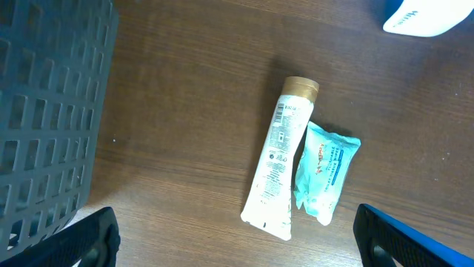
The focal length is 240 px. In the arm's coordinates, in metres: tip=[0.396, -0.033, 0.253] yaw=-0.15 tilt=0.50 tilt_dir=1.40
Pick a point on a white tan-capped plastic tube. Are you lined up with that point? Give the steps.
White tan-capped plastic tube: pixel (267, 208)
Where the gripper would land: (234, 164)
Error right in the image ≈ 0.045 m
Error up in the image ≈ -0.058 m
Image right, in the arm's axes = (cos(yaw), sin(yaw)) = (cos(-0.15), sin(-0.15)) = (0.989, -0.149)
Image up, in the arm's axes = (-sin(yaw), cos(yaw)) = (0.149, 0.989)
Move = error right · image right + error up · image up = 0.045 · (0.989, -0.149) + (-0.058) · (0.149, 0.989) = (0.036, -0.064) m
Target = tip + move = (0.396, -0.033) + (0.036, -0.064) = (0.432, -0.097) m
Distance to move = √(0.036² + (-0.064)²) = 0.073 m
Lined up (within 0.02 m)? 0.073 ≥ 0.02, so no
